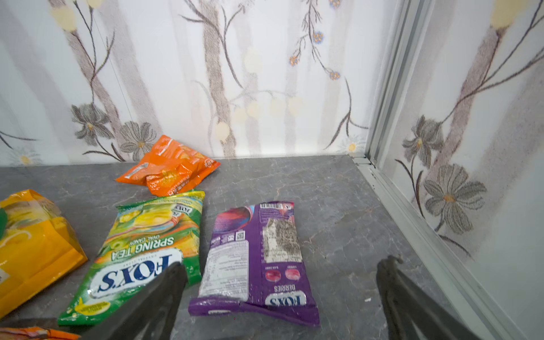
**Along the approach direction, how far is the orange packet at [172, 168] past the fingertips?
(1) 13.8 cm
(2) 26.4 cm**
2

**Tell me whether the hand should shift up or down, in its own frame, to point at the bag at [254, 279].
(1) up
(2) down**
2

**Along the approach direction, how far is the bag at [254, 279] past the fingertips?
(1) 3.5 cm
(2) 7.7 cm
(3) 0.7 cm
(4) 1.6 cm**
2

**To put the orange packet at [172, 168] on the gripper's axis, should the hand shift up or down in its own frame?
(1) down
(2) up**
1

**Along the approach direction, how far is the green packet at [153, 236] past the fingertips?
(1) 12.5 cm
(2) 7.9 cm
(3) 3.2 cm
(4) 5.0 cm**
1

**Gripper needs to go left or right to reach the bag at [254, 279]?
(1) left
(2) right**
1

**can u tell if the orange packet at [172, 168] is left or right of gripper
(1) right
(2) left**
2

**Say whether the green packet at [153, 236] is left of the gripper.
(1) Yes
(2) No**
1

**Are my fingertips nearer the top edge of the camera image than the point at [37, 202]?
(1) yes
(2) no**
2

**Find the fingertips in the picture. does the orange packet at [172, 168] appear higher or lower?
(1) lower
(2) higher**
2

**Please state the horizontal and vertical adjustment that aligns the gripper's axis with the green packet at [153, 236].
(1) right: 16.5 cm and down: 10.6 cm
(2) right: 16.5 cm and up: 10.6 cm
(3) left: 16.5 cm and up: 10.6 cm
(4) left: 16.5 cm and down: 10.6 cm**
4

